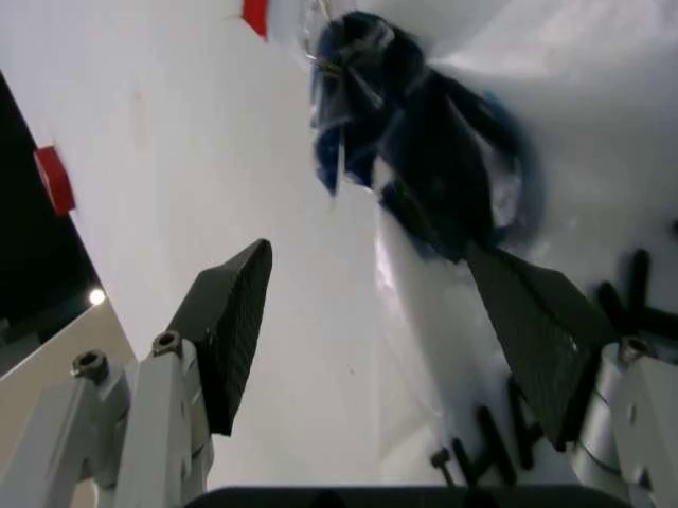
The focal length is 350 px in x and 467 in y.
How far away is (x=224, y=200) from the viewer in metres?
0.288

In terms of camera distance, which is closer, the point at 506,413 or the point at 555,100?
the point at 555,100

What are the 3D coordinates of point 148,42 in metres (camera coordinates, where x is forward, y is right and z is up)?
(0.307, -0.168, 0.144)

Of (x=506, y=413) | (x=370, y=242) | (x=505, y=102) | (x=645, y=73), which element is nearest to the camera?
(x=645, y=73)

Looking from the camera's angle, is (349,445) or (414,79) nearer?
(414,79)

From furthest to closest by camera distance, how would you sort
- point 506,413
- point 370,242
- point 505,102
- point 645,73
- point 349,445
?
point 349,445
point 370,242
point 506,413
point 505,102
point 645,73

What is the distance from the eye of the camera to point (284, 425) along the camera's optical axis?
32.6 centimetres

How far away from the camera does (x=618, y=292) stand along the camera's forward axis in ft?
0.353

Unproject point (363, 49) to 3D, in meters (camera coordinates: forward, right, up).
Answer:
(0.130, 0.011, 0.059)

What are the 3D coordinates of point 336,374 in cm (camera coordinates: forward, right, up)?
(23.9, 0.1, -6.1)

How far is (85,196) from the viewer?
67.1 cm

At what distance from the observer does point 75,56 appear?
471mm

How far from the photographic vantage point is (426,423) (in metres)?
0.162

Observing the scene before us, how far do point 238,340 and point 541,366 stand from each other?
3.33 inches

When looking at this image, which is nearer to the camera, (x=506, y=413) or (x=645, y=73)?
(x=645, y=73)

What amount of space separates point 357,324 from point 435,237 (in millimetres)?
81

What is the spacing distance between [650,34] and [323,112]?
104 millimetres

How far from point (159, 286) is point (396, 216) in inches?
17.86

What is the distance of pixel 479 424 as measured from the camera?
0.470 ft

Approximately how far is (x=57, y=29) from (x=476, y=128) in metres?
0.624

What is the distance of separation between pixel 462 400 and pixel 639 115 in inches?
3.82

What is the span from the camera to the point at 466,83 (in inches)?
4.68

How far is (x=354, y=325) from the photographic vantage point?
8.25 inches
